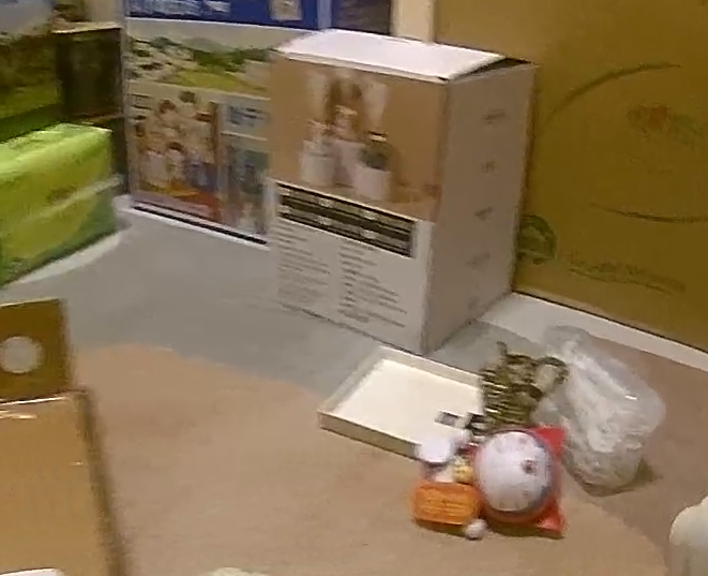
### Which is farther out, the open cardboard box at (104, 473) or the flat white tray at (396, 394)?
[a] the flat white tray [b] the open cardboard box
[a]

